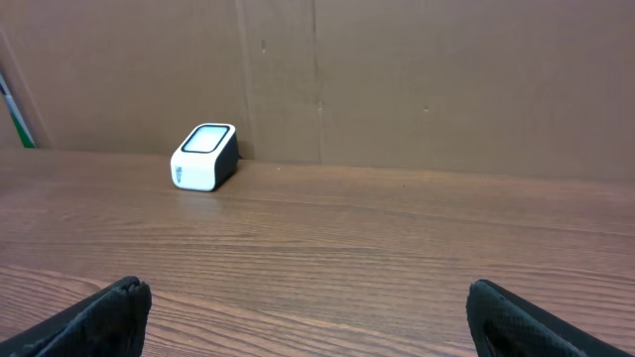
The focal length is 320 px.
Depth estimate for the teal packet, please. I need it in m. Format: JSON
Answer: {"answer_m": null}
Find the scanner. Give the pixel, then the depth in m. Format: JSON
Answer: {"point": [203, 157], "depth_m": 0.556}
